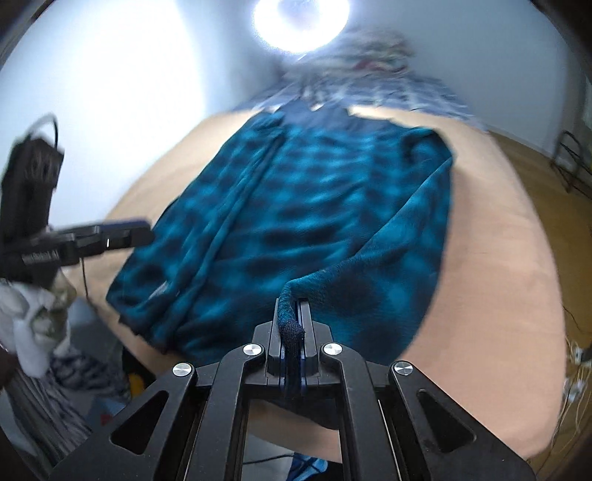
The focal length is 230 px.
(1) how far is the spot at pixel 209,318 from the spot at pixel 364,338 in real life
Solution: approximately 16.0 centimetres
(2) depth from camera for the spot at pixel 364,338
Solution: approximately 17.6 centimetres
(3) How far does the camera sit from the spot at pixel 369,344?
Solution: approximately 17.5 centimetres
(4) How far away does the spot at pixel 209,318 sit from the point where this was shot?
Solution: approximately 22.8 centimetres
